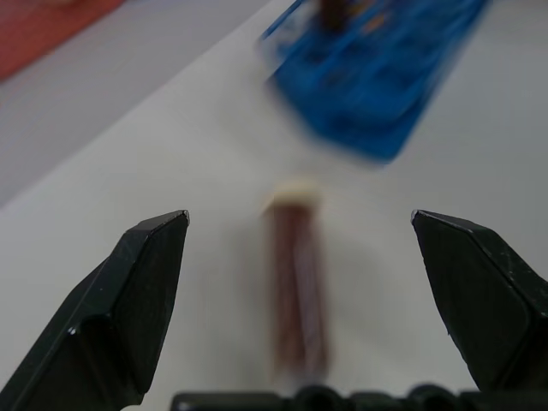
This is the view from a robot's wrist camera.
The range from the camera to the spot at (x=179, y=245) is 9.5 centimetres.
The straight-line distance between the spot at (x=447, y=80) and the spot at (x=179, y=245) is 23.8 centimetres.
The depth of the spot at (x=462, y=354) is 7.9 centimetres.
Comparing how far the spot at (x=517, y=349) and the spot at (x=447, y=80) are from the camera, the farther is the spot at (x=447, y=80).
The depth of the spot at (x=493, y=326) is 6.8 centimetres.
The distance from the camera to the spot at (x=504, y=276) is 6.6 centimetres.
